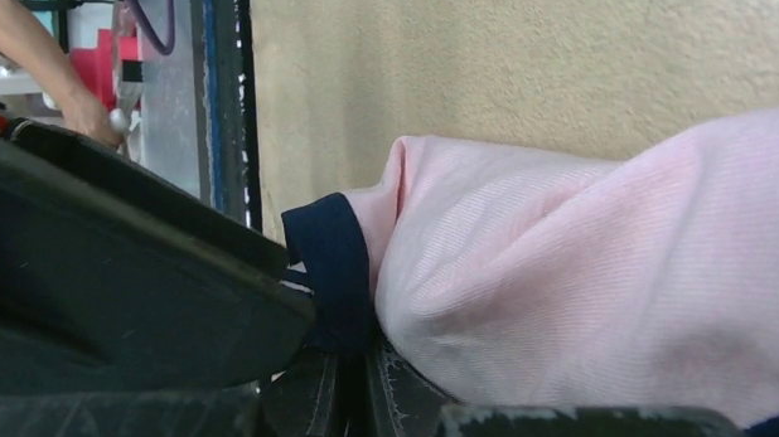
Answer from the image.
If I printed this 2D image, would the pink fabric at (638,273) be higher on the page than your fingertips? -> Yep
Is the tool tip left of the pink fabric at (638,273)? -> Yep
